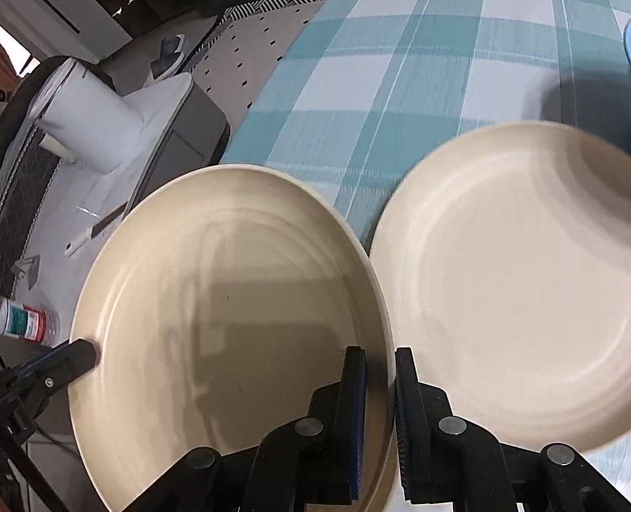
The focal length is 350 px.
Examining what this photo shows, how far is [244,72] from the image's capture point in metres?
1.134

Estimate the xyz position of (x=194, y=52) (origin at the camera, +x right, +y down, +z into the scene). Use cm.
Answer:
(-61.3, -95.5, 140.6)

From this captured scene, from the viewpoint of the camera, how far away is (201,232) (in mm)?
174

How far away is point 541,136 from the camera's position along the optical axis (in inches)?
6.76

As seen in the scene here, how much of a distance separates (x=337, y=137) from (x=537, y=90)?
0.160m

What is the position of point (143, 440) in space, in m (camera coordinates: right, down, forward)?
(-0.097, 0.095, 0.155)

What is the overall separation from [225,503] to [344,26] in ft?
1.289

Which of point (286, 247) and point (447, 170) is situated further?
point (447, 170)

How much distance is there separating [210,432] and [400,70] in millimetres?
288

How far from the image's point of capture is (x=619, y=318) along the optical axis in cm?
13.5

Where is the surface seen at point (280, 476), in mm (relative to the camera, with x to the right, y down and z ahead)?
(-9, 44, 61)

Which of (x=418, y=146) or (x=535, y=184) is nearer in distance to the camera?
(x=535, y=184)

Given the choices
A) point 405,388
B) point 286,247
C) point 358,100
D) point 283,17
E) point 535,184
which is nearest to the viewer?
point 405,388

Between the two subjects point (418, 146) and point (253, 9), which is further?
point (253, 9)

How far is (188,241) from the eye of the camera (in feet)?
0.576

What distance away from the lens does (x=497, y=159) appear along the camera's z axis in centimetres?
18.5

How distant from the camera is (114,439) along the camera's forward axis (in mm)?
154

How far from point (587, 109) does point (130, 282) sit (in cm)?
32.4

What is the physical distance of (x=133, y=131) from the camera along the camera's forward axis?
0.573 metres

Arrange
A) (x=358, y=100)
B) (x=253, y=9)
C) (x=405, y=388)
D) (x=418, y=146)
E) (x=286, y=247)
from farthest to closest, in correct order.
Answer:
(x=253, y=9) → (x=358, y=100) → (x=418, y=146) → (x=286, y=247) → (x=405, y=388)

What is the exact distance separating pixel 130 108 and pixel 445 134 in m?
0.606

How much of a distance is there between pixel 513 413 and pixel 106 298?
0.759 feet

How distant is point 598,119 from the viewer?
17.9 cm
